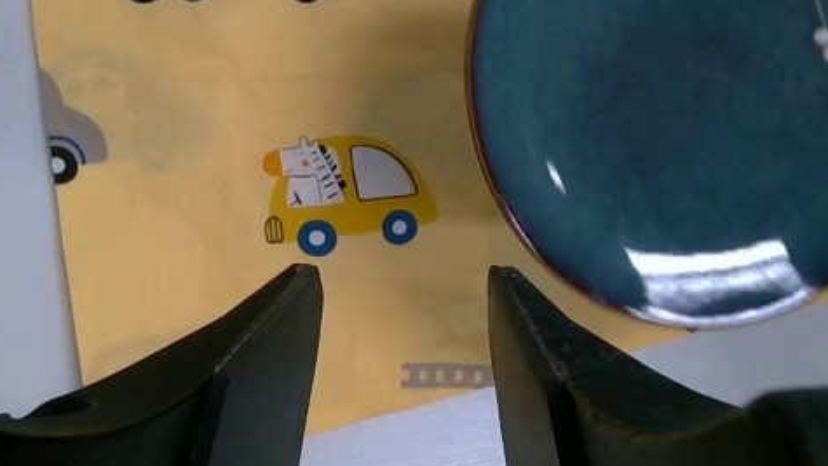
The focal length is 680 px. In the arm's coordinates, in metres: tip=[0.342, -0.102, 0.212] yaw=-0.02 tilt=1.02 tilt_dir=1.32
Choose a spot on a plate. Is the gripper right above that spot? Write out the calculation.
Plate: at (719, 39)
Spot straight below the gripper: (277, 273)
Error right in the image ≈ 0.160 m
Error up in the image ≈ 0.094 m
Image right, in the arm's axes = (cos(yaw), sin(yaw)) = (cos(-0.02), sin(-0.02)) = (1.000, -0.020)
Image up, in the arm's axes = (-sin(yaw), cos(yaw)) = (0.020, 1.000)
Move = error right × image right + error up × image up = 0.160 × (1.000, -0.020) + 0.094 × (0.020, 1.000) = (0.162, 0.091) m
Target = tip + move = (0.342, -0.102) + (0.162, 0.091) = (0.504, -0.011) m
Length of the move = √(0.162² + 0.091²) = 0.186 m
Lined up (within 0.02 m)? 0.186 ≥ 0.02, so no
